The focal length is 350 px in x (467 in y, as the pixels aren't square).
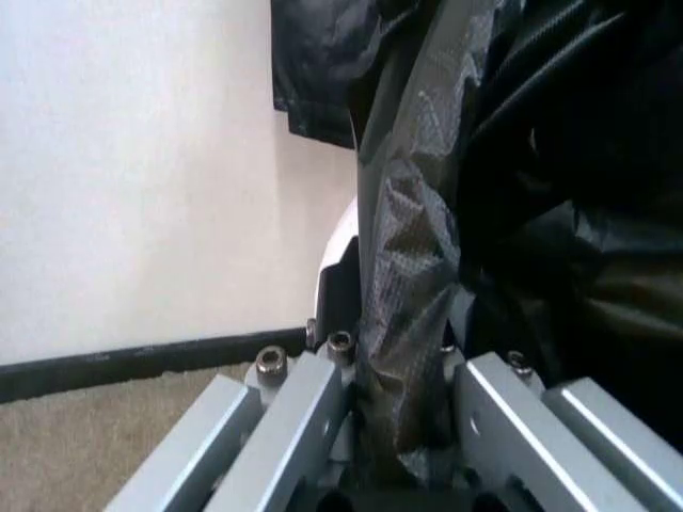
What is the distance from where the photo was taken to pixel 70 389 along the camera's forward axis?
1.734 feet

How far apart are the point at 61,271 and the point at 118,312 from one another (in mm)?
81

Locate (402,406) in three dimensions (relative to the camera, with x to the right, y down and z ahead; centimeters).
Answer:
(1.5, 2.7, 8.3)

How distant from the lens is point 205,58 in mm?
359

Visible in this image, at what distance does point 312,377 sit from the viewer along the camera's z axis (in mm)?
83

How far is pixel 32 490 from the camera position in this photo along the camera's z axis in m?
0.45

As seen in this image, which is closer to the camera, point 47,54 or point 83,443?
point 47,54

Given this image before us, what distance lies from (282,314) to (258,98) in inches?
10.77

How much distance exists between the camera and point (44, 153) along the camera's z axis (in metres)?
0.37

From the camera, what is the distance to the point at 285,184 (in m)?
0.46

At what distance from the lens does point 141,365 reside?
545 mm

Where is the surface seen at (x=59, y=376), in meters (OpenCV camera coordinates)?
(-0.424, 0.133, 0.515)

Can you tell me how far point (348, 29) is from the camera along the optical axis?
0.29m

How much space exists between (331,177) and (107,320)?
0.36 meters

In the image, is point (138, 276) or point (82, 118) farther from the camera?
point (138, 276)

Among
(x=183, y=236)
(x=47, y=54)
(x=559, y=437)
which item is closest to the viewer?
(x=559, y=437)

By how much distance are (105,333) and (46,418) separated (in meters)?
0.12

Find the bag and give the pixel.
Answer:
(411,289)
